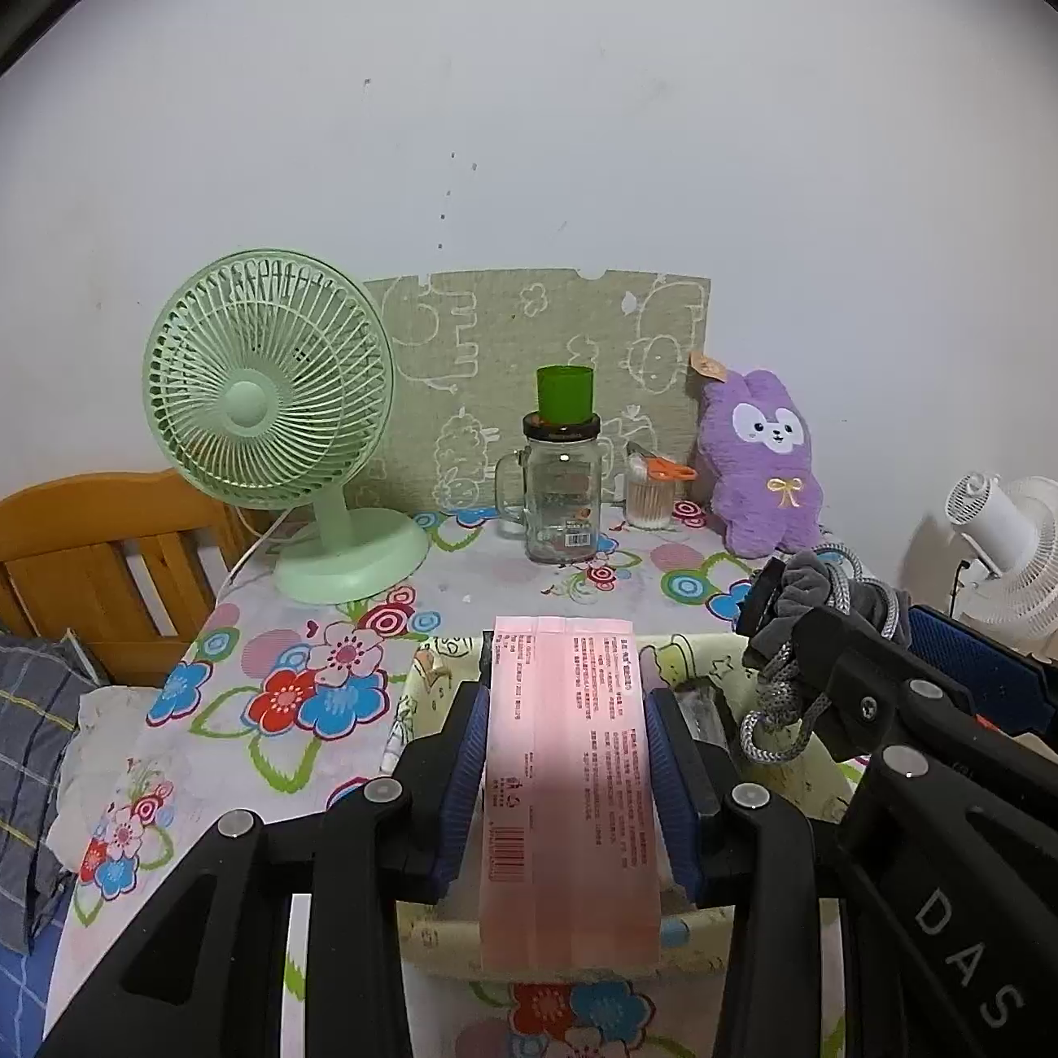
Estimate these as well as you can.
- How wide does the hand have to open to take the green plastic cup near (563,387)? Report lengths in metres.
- 0.049 m.
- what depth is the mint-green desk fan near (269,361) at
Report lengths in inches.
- 11.1 in.
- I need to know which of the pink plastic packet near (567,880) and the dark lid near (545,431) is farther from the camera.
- The dark lid.
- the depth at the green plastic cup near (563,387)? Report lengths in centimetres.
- 42.0 cm.
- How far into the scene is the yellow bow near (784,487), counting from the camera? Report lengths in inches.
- 19.1 in.
